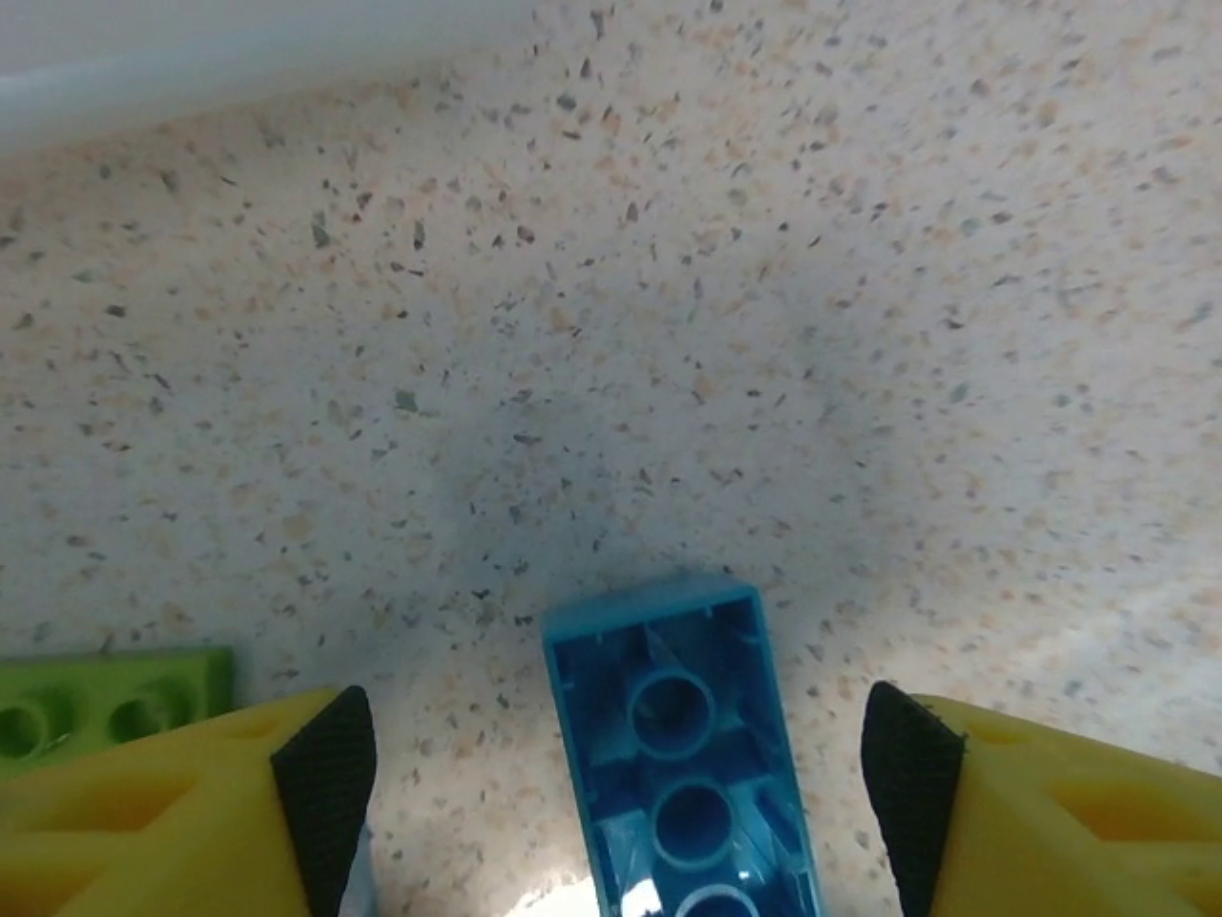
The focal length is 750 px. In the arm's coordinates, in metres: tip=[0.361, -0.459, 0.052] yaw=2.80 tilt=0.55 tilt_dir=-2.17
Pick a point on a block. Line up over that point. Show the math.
Block: at (659, 667)
Where the gripper would land: (605, 699)
Error right in the picture ≈ 0.008 m
Error up in the picture ≈ 0.005 m
Picture right, in the arm's axes = (cos(yaw), sin(yaw)) = (cos(2.80), sin(2.80)) = (-0.942, 0.335)
Picture up, in the arm's axes = (-sin(yaw), cos(yaw)) = (-0.335, -0.942)
Move = error right · picture right + error up · picture up = 0.008 · (-0.942, 0.335) + 0.005 · (-0.335, -0.942) = (-0.009, -0.002) m
Target = tip + move = (0.361, -0.459) + (-0.009, -0.002) = (0.352, -0.461) m
Length of the move = √((-0.009)² + (-0.002)²) = 0.009 m
Already lined up (within 0.02 m)? 0.009 < 0.02, so yes
